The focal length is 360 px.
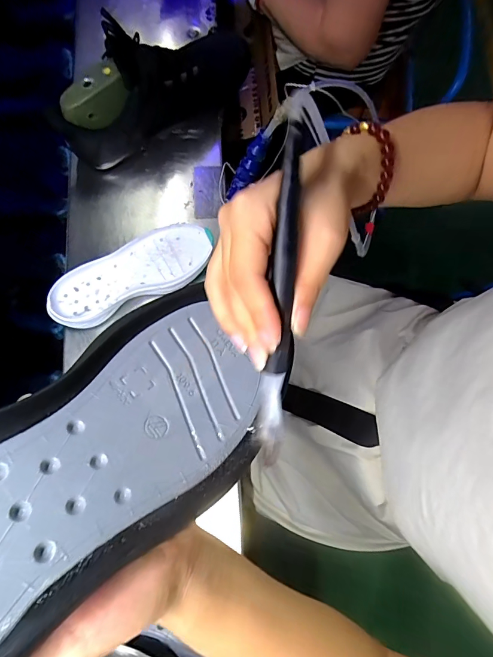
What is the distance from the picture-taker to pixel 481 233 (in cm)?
43.3

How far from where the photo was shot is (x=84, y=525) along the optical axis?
0.171 metres

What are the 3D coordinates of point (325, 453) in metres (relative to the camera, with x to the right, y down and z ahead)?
(0.085, 0.134, 0.390)

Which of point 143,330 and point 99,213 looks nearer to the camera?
point 143,330

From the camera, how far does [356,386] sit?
366 millimetres

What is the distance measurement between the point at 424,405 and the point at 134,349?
199 mm

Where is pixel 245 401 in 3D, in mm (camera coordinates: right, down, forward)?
(-1, 49, 243)

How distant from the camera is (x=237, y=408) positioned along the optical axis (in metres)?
0.239

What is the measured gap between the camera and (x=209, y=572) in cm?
20.2

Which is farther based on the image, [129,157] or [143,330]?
[129,157]

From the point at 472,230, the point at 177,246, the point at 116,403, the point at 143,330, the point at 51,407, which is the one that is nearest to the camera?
the point at 51,407

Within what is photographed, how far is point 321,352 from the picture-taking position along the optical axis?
0.415 metres

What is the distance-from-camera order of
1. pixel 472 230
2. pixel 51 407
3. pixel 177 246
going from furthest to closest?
1. pixel 177 246
2. pixel 472 230
3. pixel 51 407

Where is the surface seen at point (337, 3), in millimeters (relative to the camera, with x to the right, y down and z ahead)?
(117, -419, 467)

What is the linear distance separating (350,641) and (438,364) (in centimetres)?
20.0

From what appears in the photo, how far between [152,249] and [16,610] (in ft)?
1.415

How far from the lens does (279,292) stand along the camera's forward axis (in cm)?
18.8

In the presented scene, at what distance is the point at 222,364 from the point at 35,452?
4.69 inches

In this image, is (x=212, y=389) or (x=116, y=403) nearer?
(x=116, y=403)

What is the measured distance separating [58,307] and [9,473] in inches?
14.07

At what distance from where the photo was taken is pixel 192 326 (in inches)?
9.86

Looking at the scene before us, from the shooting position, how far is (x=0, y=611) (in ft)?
0.472

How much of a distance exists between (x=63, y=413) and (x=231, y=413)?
9.9 centimetres
